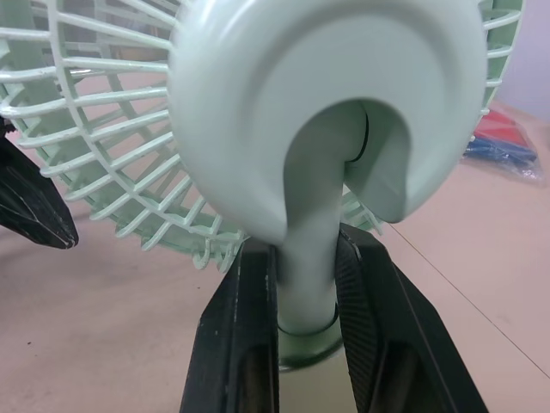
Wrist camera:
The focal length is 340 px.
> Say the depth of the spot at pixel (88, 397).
0.174 metres
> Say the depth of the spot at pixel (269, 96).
0.054 metres
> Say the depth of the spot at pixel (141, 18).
0.069 metres
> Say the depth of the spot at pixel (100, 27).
0.067 metres
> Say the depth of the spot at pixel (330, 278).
0.088 metres
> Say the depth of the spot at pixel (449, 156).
0.061 metres
